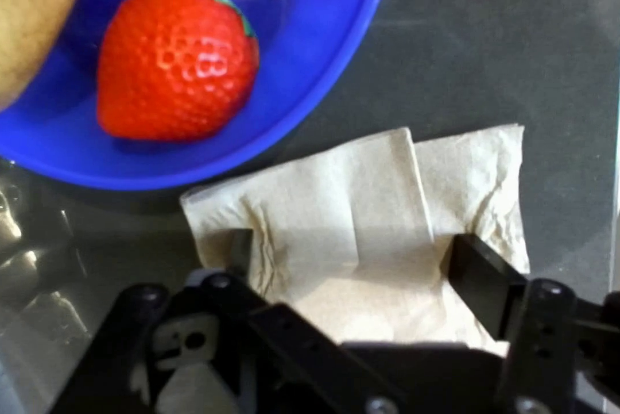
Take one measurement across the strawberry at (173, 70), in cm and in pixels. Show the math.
Physical size ~ 4.2 cm
Edges: (98, 70), (256, 70)
Apparent size = 256 - 98 = 158 px
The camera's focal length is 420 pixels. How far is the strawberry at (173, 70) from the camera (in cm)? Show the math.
Distance = focal length * physical size / apparent size = 420 * 4.2 / 158 = 11.2 cm
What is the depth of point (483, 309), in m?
0.139
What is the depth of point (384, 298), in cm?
17.0
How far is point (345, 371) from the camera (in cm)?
7.6
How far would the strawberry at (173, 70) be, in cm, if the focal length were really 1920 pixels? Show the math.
Distance = focal length * physical size / apparent size = 1920 * 4.2 / 158 = 51.0 cm
